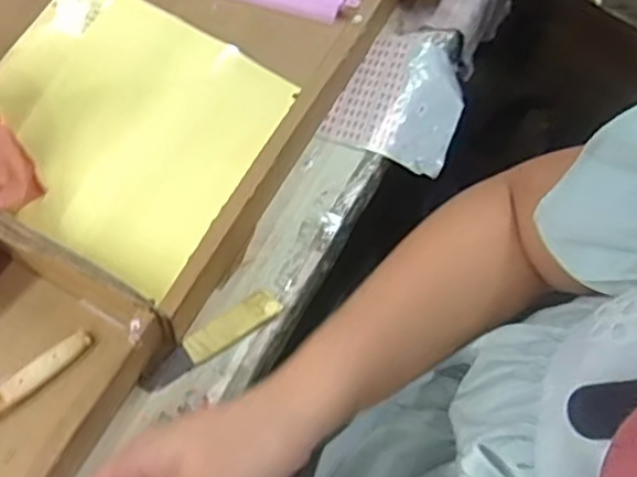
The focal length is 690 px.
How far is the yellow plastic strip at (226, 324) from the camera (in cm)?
44.8
